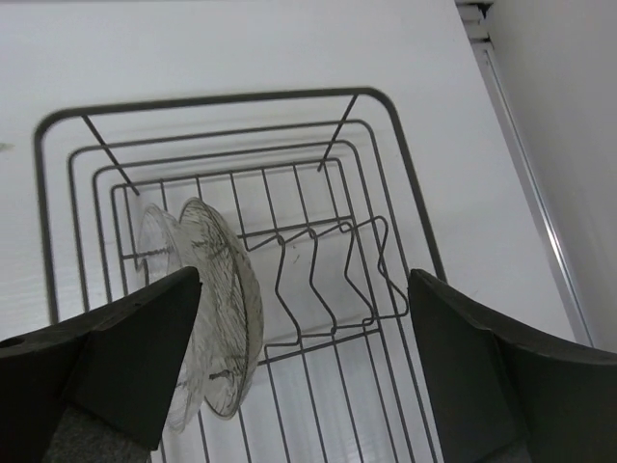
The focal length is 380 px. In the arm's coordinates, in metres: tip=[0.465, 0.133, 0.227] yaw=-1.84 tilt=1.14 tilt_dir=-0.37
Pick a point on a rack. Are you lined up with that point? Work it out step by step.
Rack: pixel (301, 188)
Going straight down, the gripper lands at: (262, 305)
Gap right in the picture ≈ 0.034 m
Gap up in the picture ≈ 0.115 m
Picture right, in the arm's axes = (cos(yaw), sin(yaw)) = (cos(-1.84), sin(-1.84)) = (-0.266, -0.964)
Picture up, in the arm's axes = (-sin(yaw), cos(yaw)) = (0.964, -0.266)
Move = gap right · picture right + gap up · picture up = 0.034 · (-0.266, -0.964) + 0.115 · (0.964, -0.266) = (0.102, -0.063) m
Goal = tip + move = (0.465, 0.133) + (0.102, -0.063) = (0.567, 0.070) m
Distance to move = √(0.102² + (-0.063)²) = 0.120 m
Lined up (within 0.02 m)? 0.120 ≥ 0.02, so no
